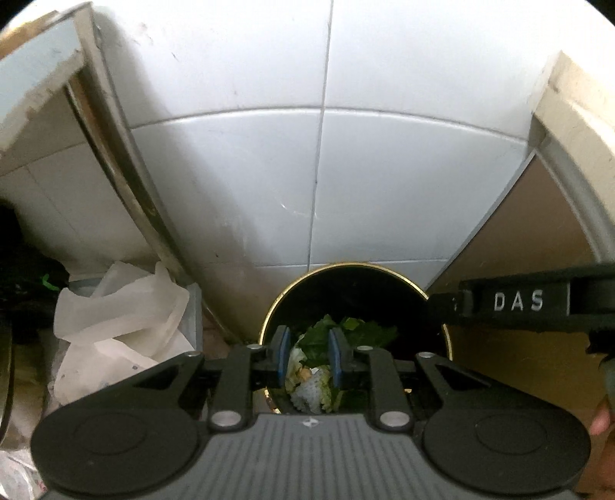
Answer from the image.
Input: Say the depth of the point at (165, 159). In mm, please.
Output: approx. 215 mm
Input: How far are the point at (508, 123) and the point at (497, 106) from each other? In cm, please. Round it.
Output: approx. 3 cm
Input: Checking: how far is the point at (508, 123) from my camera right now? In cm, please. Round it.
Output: approx. 19 cm
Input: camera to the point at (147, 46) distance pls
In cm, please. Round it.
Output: approx. 12 cm
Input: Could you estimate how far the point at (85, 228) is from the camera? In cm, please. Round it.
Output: approx. 26 cm
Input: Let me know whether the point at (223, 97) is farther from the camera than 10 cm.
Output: yes
